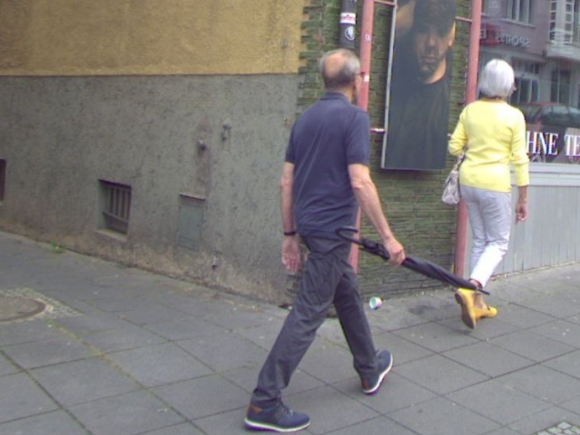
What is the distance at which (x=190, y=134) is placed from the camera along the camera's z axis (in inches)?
257

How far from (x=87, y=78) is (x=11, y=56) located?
7.02ft

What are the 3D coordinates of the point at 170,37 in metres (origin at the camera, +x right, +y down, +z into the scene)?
(-0.98, -1.42, 6.78)

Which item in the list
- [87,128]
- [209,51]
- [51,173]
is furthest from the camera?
[51,173]

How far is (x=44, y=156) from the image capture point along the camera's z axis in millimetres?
8865

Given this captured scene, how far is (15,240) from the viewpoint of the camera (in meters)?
8.76

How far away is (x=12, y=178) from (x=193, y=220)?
3.98 m

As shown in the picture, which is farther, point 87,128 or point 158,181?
point 87,128

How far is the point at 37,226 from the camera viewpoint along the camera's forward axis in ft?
29.4

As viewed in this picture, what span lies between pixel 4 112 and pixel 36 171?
48.4 inches

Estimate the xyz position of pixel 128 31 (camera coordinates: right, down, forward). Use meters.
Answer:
(-1.44, -1.61, 7.38)

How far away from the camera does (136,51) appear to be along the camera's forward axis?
23.8 feet

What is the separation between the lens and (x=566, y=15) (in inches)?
1342

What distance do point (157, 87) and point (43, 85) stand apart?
2.52 metres

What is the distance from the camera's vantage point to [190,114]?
652 cm

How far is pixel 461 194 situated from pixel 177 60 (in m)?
2.66

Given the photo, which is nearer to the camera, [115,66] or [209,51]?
[209,51]

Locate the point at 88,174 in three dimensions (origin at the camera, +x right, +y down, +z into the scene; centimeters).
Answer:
(-191, -41, 802)

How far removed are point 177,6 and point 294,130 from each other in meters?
3.19

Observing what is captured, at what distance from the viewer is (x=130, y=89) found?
7.30 m

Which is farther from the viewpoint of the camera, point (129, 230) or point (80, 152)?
point (80, 152)

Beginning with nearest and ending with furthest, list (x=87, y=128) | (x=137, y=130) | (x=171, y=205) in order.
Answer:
1. (x=171, y=205)
2. (x=137, y=130)
3. (x=87, y=128)

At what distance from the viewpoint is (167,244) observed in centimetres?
678
